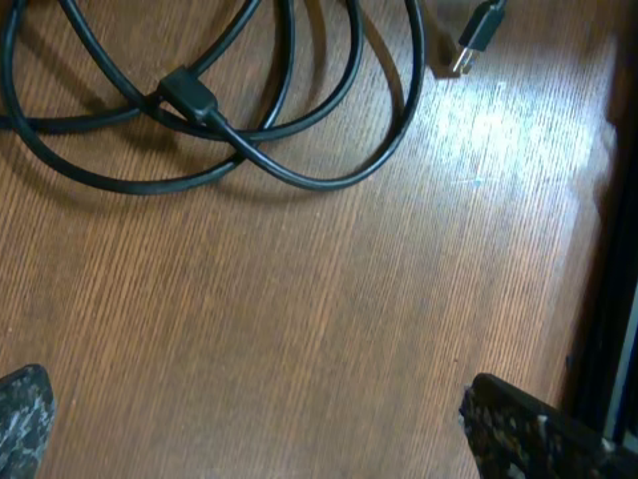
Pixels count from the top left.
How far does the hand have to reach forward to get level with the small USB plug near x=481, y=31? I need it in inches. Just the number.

6.5

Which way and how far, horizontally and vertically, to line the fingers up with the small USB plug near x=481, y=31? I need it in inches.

right 4.2, up 2.8

